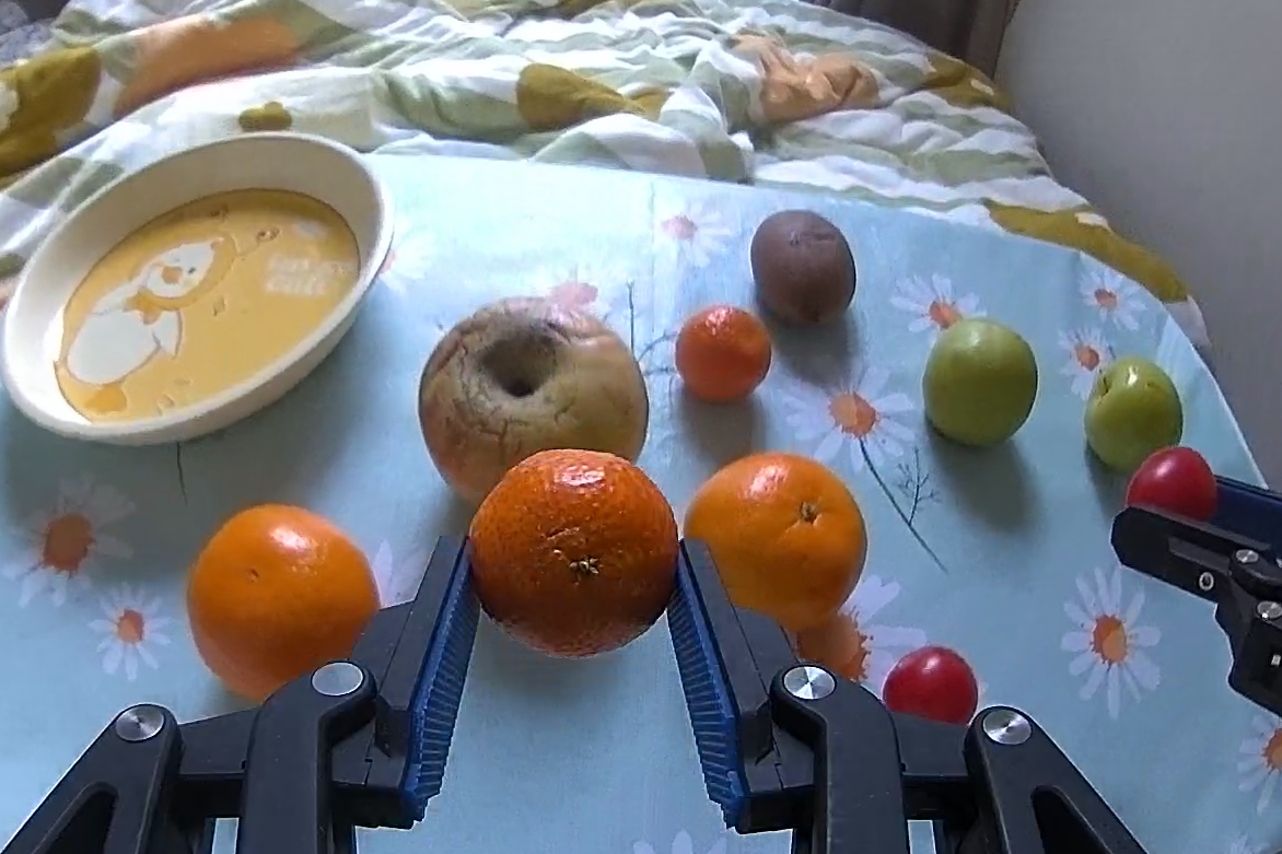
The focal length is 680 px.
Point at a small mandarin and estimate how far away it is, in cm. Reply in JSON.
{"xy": [572, 551], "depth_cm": 9.9}
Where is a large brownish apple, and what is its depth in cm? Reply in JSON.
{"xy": [534, 393], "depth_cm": 20.1}
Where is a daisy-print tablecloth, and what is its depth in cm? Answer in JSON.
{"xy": [581, 830], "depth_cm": 16.5}
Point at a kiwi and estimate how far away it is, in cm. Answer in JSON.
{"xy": [802, 264], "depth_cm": 27.9}
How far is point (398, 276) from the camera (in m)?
0.307
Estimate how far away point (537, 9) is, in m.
0.995
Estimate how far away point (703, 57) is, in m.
0.752
